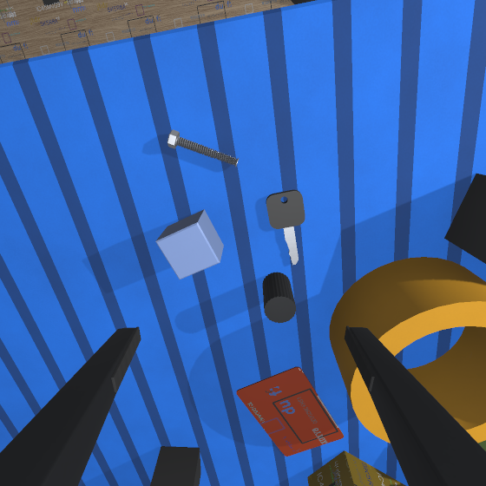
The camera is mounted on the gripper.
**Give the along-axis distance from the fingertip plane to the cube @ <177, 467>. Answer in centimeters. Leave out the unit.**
7.9

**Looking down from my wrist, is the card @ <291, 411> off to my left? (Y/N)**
N

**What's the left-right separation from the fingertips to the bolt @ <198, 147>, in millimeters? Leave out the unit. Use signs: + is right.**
-23

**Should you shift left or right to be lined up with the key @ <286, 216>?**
right

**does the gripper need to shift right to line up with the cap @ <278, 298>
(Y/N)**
Y

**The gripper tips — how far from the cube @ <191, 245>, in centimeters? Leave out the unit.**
7.5

